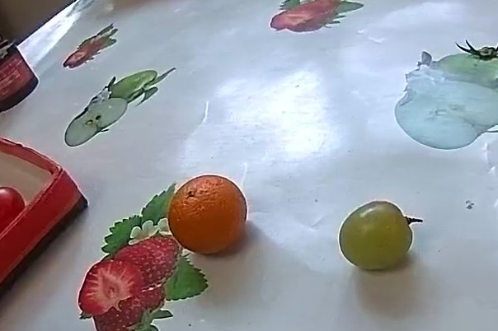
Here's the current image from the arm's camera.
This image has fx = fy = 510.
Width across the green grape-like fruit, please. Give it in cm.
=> 2.8
